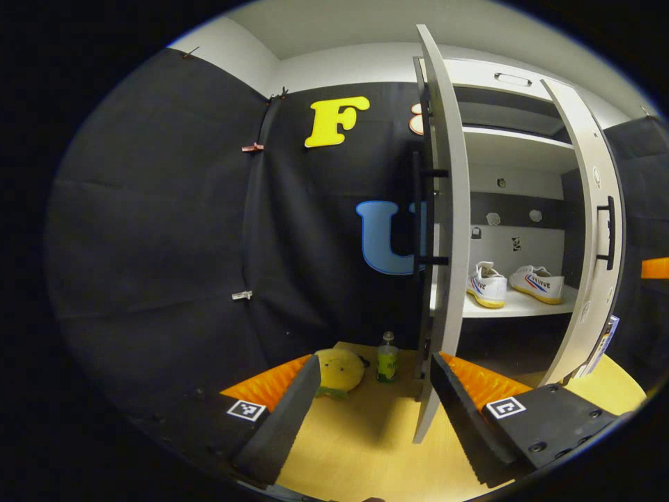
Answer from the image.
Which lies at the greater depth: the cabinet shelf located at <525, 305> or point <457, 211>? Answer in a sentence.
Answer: Of the cabinet shelf located at <525, 305> and point <457, 211>, the one sitting further away is the cabinet shelf located at <525, 305>.
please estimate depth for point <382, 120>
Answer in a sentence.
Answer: From the lens, point <382, 120> is about 77.9 centimeters away.
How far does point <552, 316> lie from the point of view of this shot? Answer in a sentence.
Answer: In this image, the depth of point <552, 316> is roughly 43.8 centimeters.
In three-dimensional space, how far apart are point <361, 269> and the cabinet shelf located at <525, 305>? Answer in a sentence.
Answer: The straight-line distance between point <361, 269> and the cabinet shelf located at <525, 305> is 60.1 centimeters.
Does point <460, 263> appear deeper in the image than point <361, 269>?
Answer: Nope.
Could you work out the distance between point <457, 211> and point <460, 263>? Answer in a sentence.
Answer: The straight-line distance between point <457, 211> and point <460, 263> is 5.0 centimeters.
